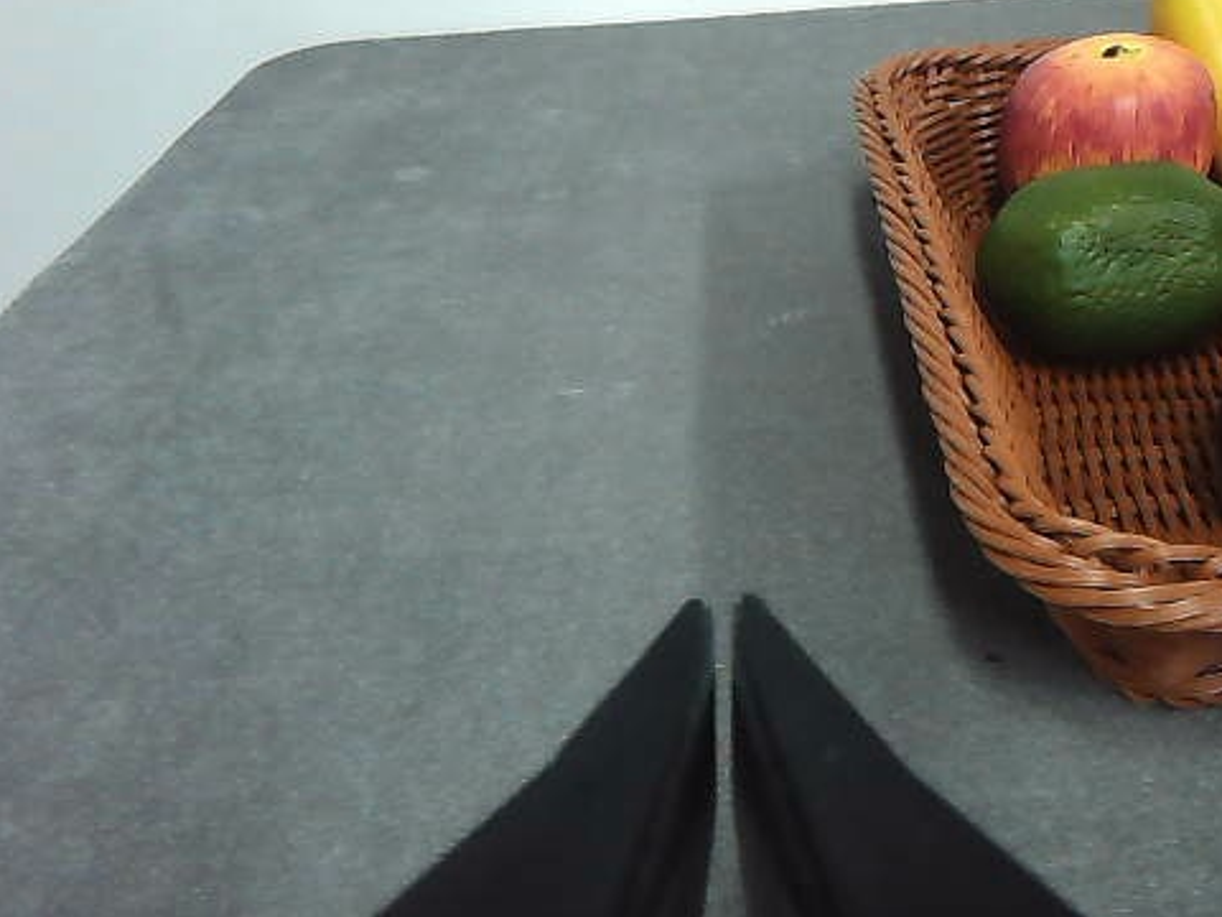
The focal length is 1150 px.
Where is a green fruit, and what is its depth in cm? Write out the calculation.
Pixel: (1126, 258)
Edges: (1122, 164), (1122, 357)
Size in the image = 357 - 164 = 193 px
Real size ~ 5.6 cm
Depth = focal length * real size / size in the image = 1150 * 5.6 / 193 = 33.4 cm
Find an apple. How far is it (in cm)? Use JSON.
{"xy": [1116, 98], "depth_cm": 36.3}
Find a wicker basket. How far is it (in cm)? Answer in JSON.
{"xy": [1080, 469], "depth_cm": 30.7}
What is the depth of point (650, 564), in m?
0.30
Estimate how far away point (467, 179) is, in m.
0.52
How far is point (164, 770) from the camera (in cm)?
25.7
